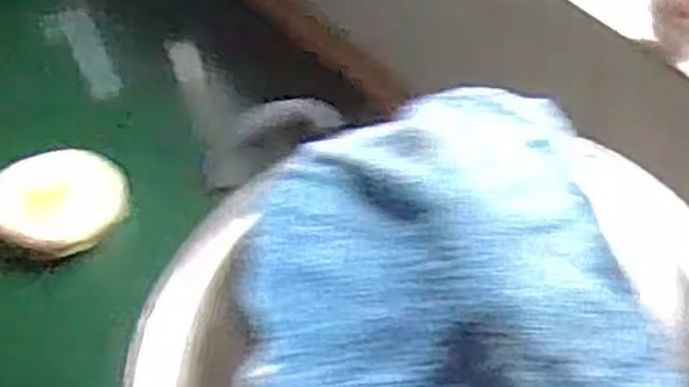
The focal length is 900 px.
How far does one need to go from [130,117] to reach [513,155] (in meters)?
1.024

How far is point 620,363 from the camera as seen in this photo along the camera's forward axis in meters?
0.411

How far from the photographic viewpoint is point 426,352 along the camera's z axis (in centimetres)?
40.7

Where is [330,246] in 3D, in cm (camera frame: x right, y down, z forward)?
(-0.6, 2.6, 45.9)

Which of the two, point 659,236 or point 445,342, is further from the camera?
point 659,236

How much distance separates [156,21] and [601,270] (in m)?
1.157

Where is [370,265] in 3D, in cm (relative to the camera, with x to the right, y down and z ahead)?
(1.4, 3.5, 44.3)

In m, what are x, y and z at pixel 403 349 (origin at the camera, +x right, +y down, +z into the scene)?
(0.027, 0.070, 0.411)

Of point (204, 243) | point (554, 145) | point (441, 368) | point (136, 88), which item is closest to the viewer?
point (441, 368)

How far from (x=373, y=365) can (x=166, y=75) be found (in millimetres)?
1154

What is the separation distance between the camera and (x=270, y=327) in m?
0.435

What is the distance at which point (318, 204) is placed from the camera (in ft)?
1.564

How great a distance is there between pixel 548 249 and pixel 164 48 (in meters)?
1.138

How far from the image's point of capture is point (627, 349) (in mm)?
414

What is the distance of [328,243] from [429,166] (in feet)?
0.216

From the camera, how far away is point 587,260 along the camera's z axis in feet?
1.421

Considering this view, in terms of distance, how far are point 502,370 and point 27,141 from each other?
3.443 feet

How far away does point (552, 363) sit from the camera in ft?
1.324

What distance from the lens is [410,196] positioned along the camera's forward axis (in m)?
0.456

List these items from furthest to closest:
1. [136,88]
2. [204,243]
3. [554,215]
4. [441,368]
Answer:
[136,88] > [204,243] > [554,215] > [441,368]

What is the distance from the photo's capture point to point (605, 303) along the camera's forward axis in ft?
1.387

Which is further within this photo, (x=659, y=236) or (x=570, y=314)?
(x=659, y=236)
